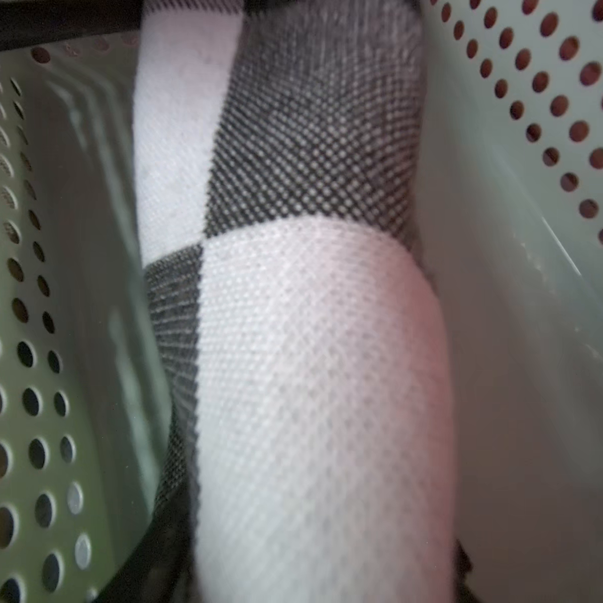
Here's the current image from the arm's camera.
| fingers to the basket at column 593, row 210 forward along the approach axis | 96 millimeters |
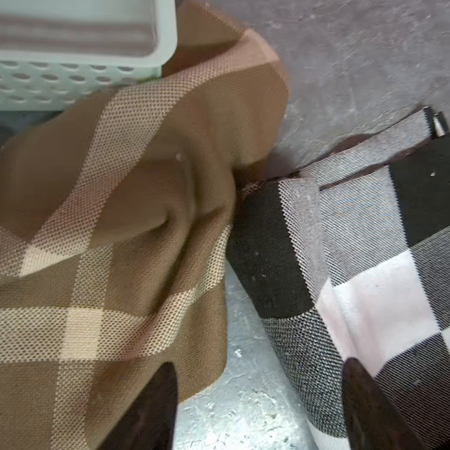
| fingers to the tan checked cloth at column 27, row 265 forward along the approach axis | 85 millimeters |
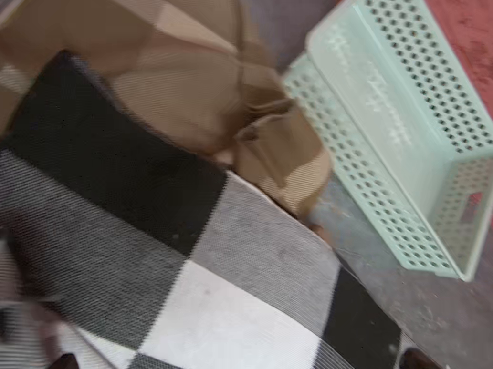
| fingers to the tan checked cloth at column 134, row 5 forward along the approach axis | 306 millimeters |
